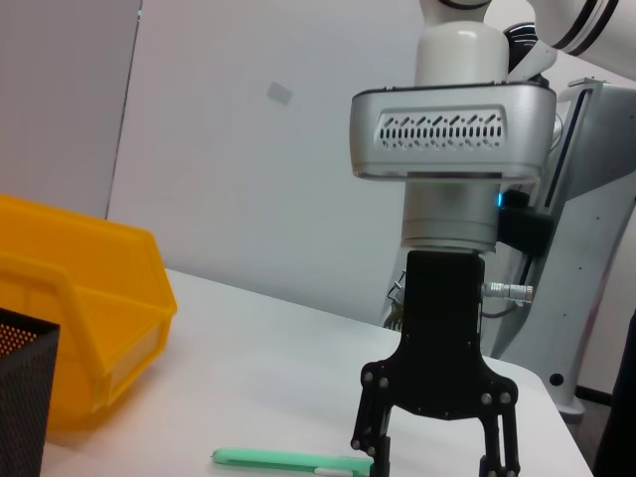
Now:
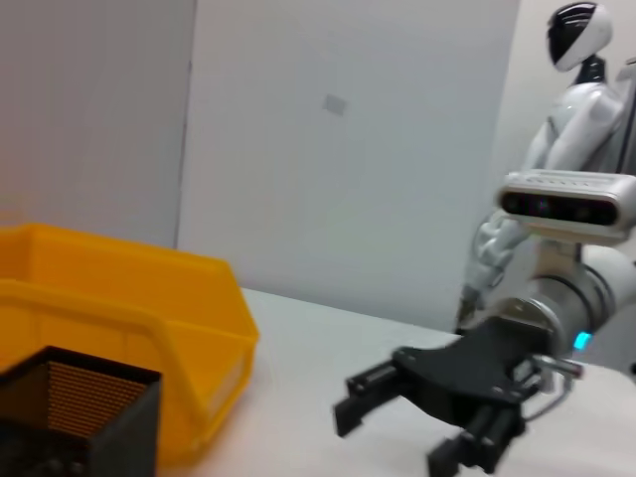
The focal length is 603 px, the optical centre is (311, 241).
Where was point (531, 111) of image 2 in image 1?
hidden
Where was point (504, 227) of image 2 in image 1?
hidden
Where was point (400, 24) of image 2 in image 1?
[348, 20]
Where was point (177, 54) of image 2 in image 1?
[121, 25]
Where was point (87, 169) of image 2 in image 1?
[14, 130]
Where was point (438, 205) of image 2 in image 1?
[372, 201]
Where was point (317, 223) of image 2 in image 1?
[253, 209]
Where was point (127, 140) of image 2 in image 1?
[61, 106]
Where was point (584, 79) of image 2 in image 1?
hidden
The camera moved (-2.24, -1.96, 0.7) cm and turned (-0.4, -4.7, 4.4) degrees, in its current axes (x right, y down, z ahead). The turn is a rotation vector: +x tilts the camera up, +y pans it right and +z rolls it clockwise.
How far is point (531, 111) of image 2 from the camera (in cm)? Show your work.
Same point in image 1: hidden, so can't triangulate
Depth by eye ≈ 237.2 cm
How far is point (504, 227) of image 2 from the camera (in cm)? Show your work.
Same point in image 1: hidden, so can't triangulate
Depth by eye ≈ 182.5 cm
